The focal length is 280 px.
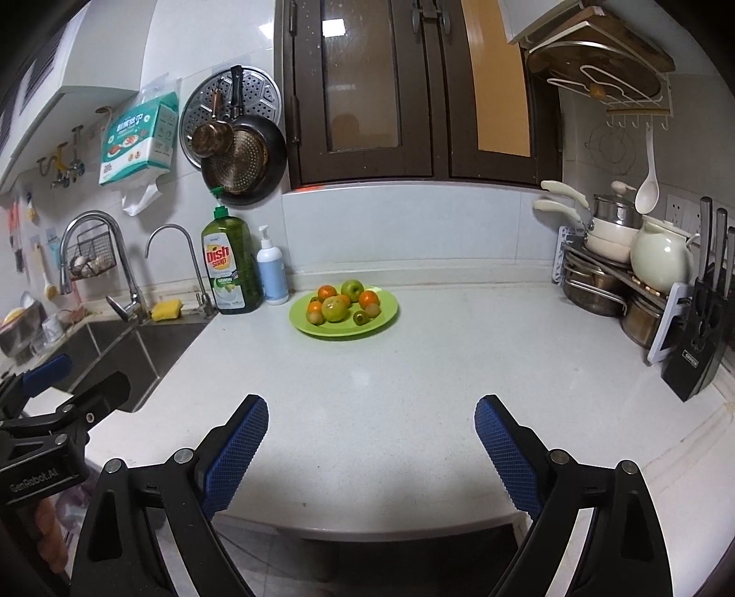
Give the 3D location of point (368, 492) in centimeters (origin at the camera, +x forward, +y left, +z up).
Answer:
(24.7, 0.3, -17.8)

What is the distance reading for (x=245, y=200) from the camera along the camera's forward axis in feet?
1.937

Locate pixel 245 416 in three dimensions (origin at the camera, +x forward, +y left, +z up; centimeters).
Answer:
(9.0, 4.6, -3.6)

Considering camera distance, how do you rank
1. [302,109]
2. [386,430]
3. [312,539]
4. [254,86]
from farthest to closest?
[302,109] > [254,86] > [386,430] > [312,539]

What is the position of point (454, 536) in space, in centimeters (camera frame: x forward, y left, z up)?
(20.8, -8.1, -21.7)

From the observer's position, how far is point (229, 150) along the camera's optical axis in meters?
0.502

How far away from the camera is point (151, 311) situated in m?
0.684

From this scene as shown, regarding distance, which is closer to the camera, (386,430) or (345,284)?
(386,430)

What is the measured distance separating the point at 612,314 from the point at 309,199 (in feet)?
2.556

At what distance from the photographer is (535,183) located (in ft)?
2.082

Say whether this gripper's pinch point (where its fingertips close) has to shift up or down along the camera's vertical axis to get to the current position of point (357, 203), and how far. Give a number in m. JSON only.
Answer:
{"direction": "up", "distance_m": 0.296}

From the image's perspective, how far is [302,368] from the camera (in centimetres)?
43.4

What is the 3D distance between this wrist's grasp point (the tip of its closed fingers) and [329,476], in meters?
0.197

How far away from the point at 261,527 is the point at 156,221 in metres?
0.813

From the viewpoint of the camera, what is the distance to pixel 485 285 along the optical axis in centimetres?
68.2

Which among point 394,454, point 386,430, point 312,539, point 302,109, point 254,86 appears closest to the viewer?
point 312,539

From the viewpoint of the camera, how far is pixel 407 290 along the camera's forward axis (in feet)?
2.221

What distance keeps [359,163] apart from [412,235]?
0.227m

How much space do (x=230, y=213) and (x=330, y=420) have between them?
0.571 meters

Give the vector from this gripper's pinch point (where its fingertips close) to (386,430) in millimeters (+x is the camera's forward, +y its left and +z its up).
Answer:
(191, -16, -101)

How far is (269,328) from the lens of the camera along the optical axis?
54.9 centimetres

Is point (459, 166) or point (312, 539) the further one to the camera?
point (459, 166)

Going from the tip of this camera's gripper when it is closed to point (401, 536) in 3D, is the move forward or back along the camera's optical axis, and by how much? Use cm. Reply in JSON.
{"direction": "forward", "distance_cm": 7.8}

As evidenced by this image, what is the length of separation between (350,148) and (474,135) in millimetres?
321

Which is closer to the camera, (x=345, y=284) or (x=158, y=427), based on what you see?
(x=158, y=427)

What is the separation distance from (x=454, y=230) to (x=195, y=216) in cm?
67.6

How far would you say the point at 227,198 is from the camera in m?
0.575
